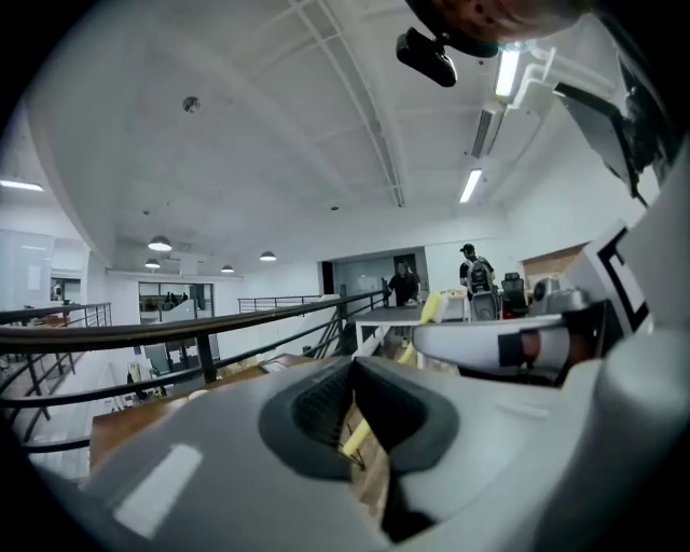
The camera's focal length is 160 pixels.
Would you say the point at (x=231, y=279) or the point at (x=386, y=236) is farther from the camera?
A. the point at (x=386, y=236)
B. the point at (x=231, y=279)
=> B. the point at (x=231, y=279)
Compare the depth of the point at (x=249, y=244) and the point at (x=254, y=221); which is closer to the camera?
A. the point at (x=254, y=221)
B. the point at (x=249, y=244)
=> A. the point at (x=254, y=221)
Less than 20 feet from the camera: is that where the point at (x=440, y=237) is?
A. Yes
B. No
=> A. Yes
